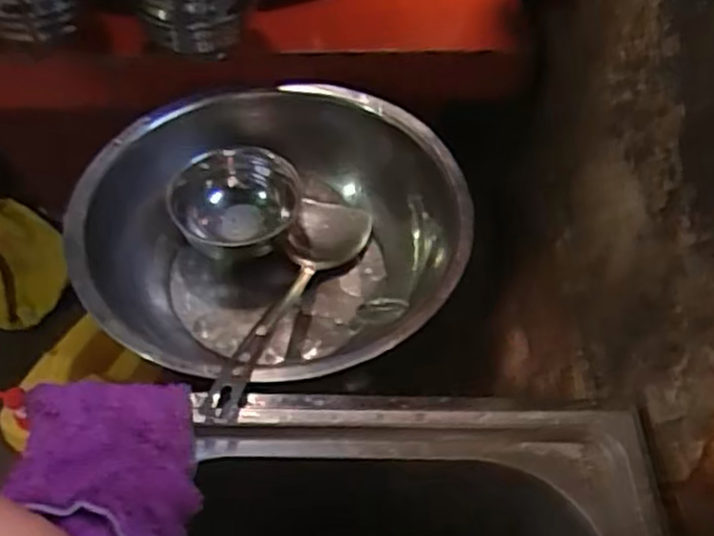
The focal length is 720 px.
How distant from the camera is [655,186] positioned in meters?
0.565

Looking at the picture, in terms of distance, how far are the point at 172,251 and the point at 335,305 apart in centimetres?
18.5

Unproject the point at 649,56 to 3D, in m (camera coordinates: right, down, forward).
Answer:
(0.234, -0.169, 0.573)

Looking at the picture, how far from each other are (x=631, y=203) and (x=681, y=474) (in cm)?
22.7

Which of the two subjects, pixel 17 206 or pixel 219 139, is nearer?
pixel 219 139

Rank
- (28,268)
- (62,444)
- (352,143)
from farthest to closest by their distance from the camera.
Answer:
(28,268), (352,143), (62,444)

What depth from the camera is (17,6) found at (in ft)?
2.269

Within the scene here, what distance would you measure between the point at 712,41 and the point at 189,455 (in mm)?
471

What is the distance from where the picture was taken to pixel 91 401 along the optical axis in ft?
1.772

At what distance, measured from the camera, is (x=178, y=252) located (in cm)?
77.0

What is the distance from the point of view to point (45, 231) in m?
1.485

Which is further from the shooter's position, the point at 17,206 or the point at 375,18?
the point at 17,206

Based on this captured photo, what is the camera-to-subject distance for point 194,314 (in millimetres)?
737

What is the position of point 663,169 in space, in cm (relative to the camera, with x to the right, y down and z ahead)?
(23.7, -7.6, 55.5)

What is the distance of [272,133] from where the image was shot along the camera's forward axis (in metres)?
0.855

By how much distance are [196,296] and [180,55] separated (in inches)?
10.65

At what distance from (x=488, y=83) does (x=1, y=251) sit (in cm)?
111.5

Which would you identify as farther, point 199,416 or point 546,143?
point 546,143

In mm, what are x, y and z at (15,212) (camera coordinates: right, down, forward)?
(-710, -115, 1491)

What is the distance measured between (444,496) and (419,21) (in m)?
0.578

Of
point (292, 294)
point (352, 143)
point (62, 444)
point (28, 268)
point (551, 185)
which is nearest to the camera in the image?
point (62, 444)

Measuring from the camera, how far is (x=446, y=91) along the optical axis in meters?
0.842

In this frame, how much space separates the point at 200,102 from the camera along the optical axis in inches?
32.18
